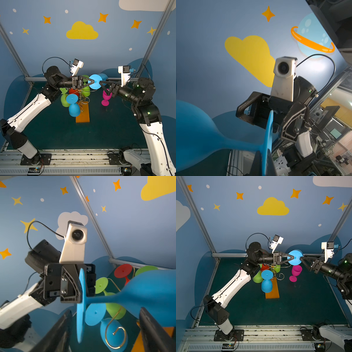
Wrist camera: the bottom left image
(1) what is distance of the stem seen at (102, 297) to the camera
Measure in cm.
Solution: 13.6
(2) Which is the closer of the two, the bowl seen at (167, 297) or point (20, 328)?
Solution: bowl seen at (167, 297)
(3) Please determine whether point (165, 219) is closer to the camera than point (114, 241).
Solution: Yes
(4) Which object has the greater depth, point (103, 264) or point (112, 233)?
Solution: point (103, 264)
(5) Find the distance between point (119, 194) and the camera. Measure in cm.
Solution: 53.3
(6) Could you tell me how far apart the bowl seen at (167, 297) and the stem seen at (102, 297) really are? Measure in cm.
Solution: 8.4
